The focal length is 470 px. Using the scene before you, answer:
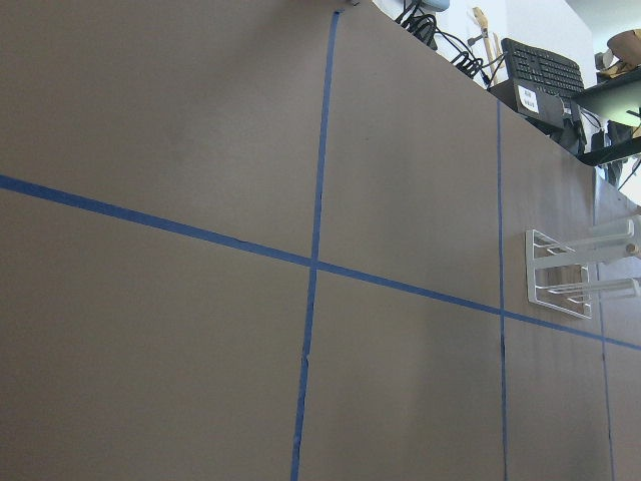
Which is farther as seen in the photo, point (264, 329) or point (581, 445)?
point (581, 445)

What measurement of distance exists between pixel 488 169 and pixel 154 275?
60.6cm

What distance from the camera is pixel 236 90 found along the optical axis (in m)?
0.498

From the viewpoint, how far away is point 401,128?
66.8 cm

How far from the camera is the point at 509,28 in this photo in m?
1.181

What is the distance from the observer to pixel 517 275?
2.654 ft

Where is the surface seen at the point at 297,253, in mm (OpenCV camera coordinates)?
(-26, 11, 515)

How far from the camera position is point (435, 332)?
64.4 cm

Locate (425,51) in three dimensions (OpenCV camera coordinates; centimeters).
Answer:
(16.5, -30.4, 73.8)

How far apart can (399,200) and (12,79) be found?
45.0cm

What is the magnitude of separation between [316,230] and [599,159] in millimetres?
1003

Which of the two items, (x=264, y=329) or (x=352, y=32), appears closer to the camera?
(x=264, y=329)

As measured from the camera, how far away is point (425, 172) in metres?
0.688

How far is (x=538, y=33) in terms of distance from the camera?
50.93 inches

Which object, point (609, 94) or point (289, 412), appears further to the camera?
point (609, 94)

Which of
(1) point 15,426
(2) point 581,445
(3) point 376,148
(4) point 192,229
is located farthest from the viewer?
(2) point 581,445

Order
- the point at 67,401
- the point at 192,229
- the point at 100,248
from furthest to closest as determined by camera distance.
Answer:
the point at 192,229 > the point at 100,248 > the point at 67,401

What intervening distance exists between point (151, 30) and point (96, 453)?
14.87 inches

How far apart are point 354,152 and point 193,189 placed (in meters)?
0.232

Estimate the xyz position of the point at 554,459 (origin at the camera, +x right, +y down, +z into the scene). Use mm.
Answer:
(397, 368, 789)

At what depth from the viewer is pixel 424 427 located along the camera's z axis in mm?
598

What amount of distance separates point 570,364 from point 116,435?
2.693 ft

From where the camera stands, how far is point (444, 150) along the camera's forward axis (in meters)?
0.729
